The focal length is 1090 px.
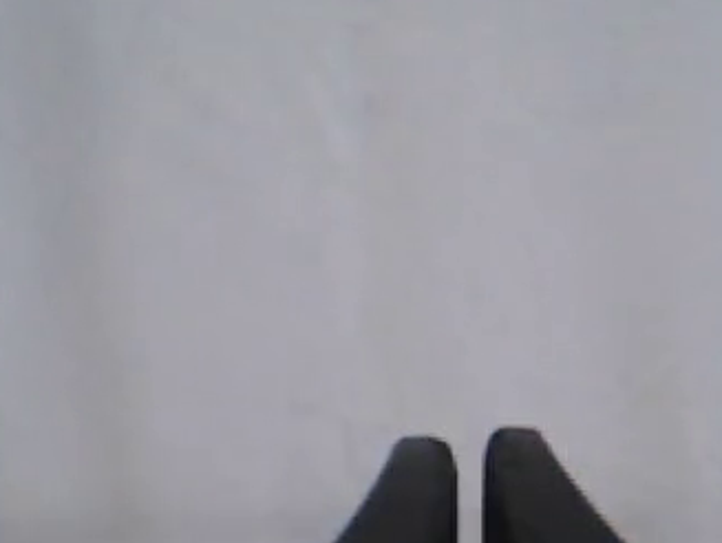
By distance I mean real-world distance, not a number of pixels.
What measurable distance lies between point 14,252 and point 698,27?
46.7 centimetres

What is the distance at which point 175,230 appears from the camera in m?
0.725

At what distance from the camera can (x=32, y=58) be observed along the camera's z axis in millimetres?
727

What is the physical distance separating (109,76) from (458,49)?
8.98 inches

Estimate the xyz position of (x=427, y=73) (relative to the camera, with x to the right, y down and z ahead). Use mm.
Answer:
(42, -125, 685)

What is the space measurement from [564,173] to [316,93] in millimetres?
166

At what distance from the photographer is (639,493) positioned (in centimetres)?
69.5

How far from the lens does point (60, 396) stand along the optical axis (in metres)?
0.752

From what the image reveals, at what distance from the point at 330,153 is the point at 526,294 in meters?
0.156

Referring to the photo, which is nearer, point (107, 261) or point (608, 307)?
point (608, 307)

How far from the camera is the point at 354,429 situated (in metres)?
0.721

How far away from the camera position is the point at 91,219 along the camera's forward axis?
0.734m

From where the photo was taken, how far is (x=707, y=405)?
0.680 meters

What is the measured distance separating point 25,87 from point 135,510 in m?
0.292

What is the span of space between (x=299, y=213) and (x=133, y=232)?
112mm

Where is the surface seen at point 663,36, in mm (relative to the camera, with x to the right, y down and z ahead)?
(186, -145, 659)

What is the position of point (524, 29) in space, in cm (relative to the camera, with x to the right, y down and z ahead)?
(10.2, -15.1, 67.2)

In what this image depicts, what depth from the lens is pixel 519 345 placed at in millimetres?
696

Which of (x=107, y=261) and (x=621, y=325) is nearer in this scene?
(x=621, y=325)

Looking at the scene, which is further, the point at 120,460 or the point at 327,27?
the point at 120,460

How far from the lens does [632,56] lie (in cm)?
66.3
